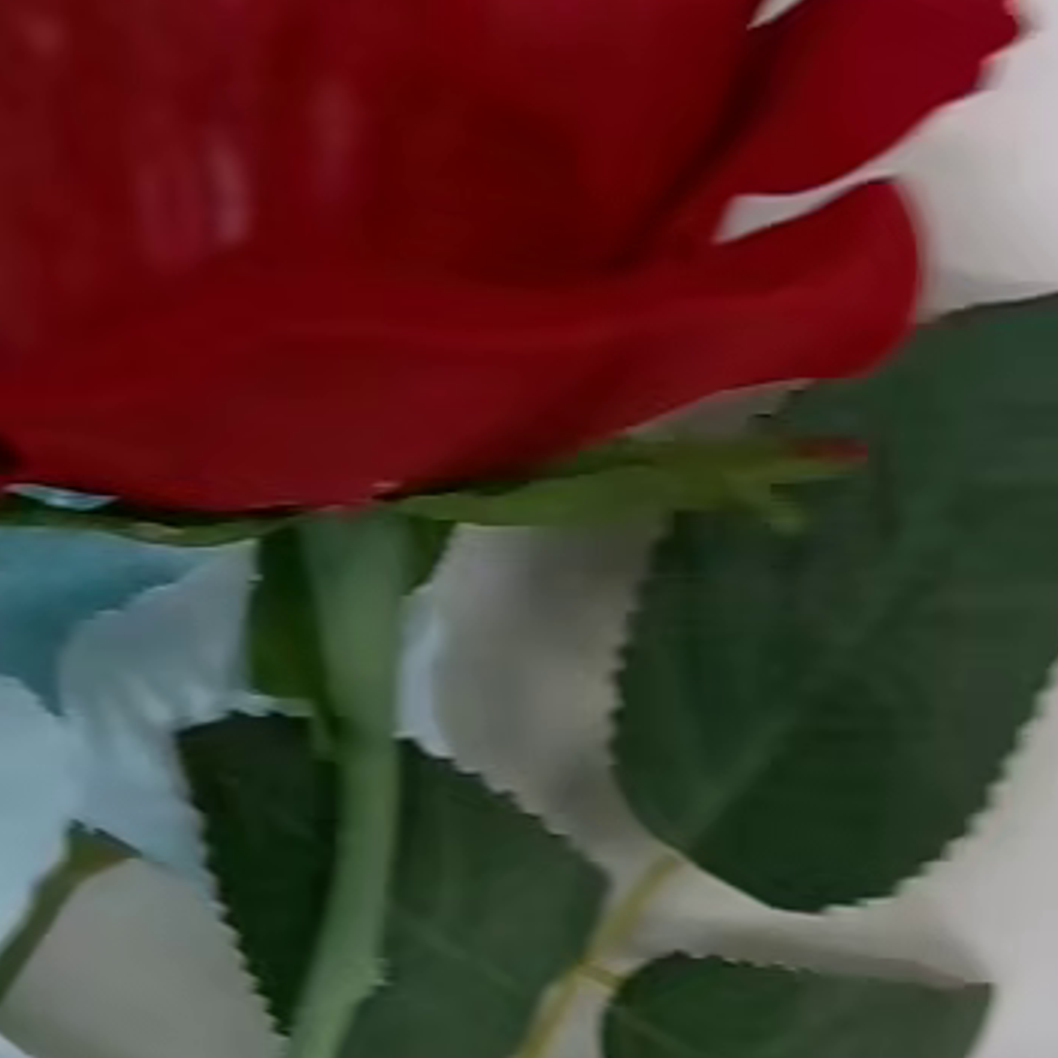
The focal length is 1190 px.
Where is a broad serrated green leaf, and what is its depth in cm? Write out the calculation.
Location: (850, 702)
Endpoints: (717, 873), (1019, 304)
Size in the image = √((1019 − 717)² + (873 − 304)²) = 644 px
Actual size ≈ 6.6 cm
Distance = focal length × actual size / size in the image = 1190 × 6.6 / 644 = 12.2 cm
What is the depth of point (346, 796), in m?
0.10
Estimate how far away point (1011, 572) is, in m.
0.12
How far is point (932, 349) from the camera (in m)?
0.12
